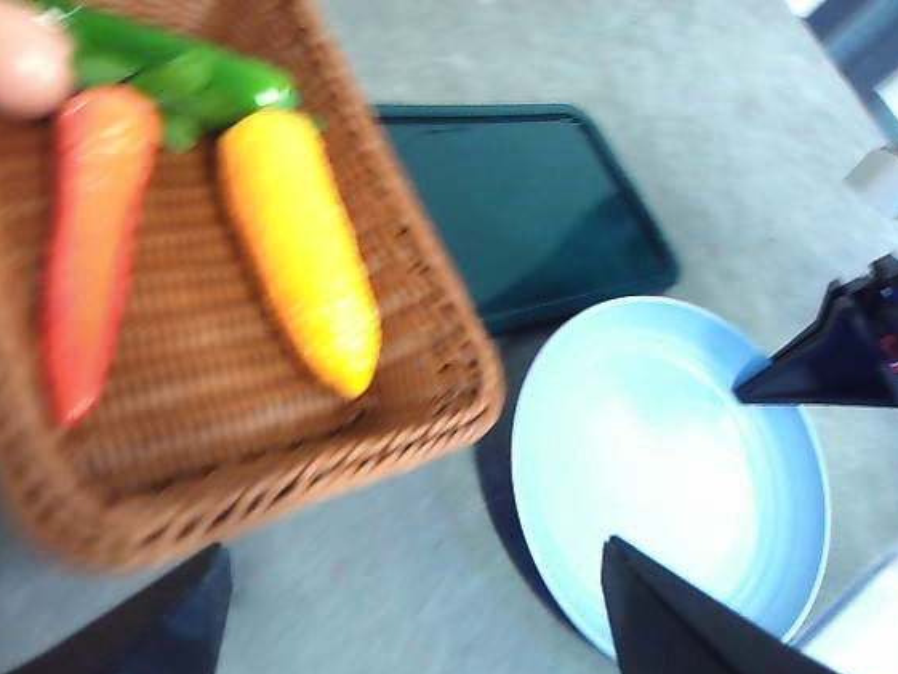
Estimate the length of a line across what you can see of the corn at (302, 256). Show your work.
Physical size ≈ 13.8 cm
Edge pixels: (254, 114), (351, 397)
Size in the image = √((351 - 254)² + (397 - 114)²) = 299 px
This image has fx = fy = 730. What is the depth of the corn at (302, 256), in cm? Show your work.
Depth = focal length · physical size / size in the image = 730 · 13.8 / 299 = 33.7 cm
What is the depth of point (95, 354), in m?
0.277
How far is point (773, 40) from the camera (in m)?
0.870
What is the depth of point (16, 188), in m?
0.313
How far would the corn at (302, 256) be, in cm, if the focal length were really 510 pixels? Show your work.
Depth = focal length · physical size / size in the image = 510 · 13.8 / 299 = 23.5 cm
